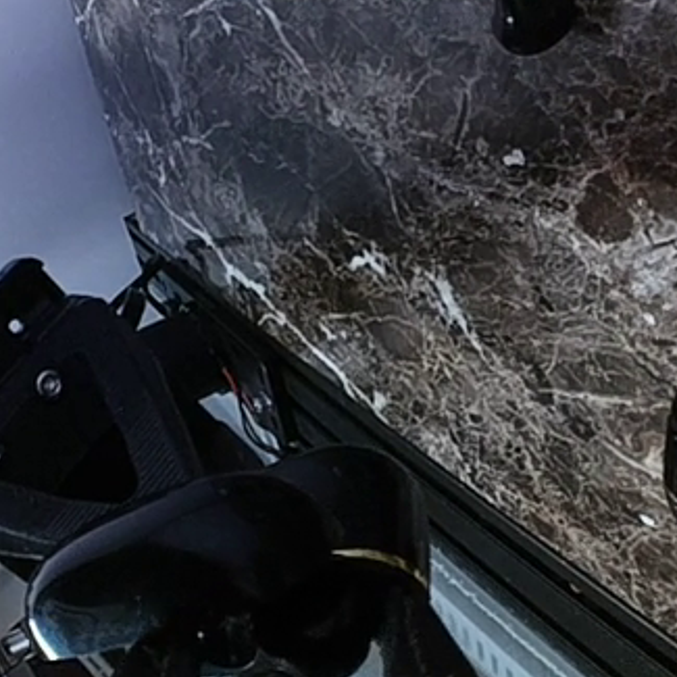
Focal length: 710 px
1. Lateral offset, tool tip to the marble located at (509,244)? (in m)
It's 0.058 metres right.
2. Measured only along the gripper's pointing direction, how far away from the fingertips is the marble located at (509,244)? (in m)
0.108 metres in the pointing direction.
